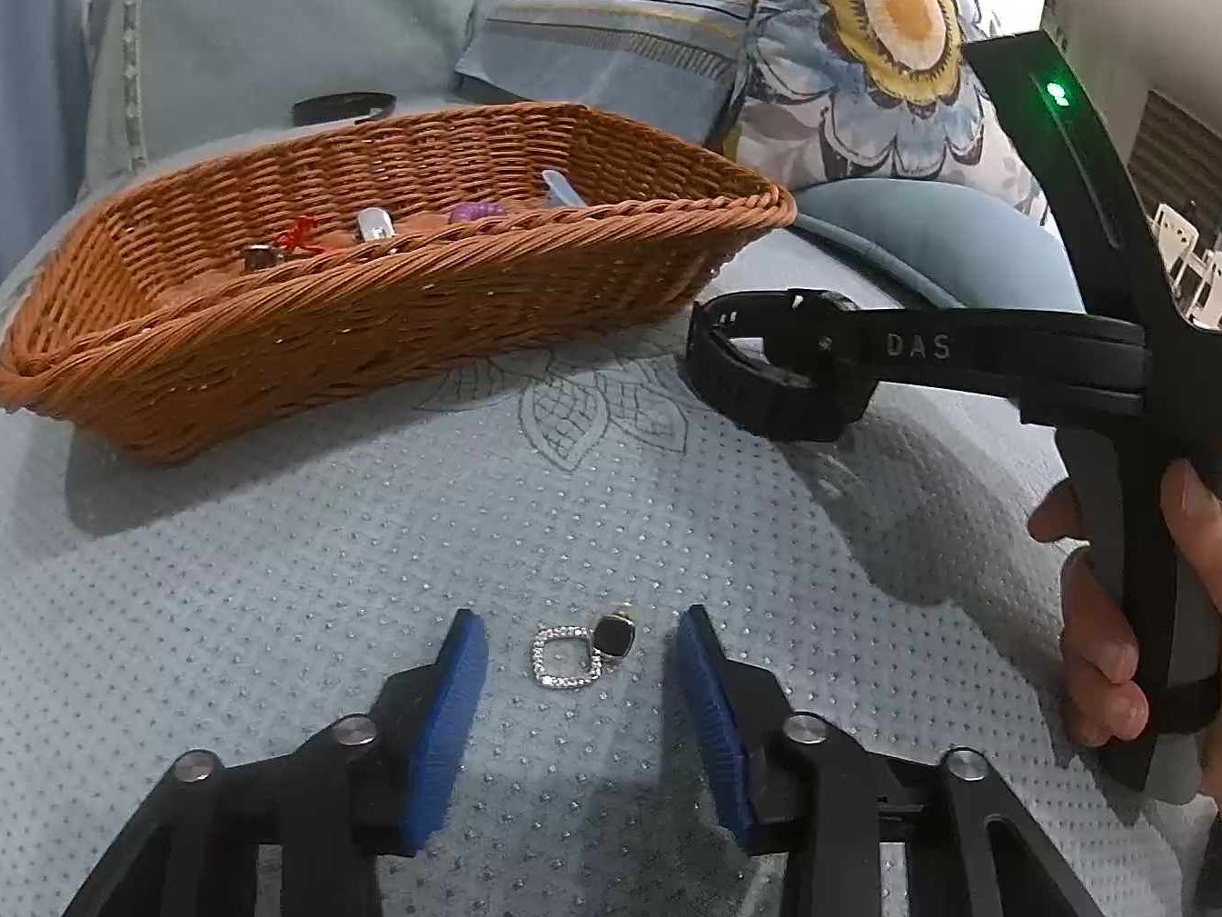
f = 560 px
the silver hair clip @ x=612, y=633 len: 0.024 m
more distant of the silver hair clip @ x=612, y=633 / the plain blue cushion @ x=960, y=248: The plain blue cushion
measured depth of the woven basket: 0.108 m
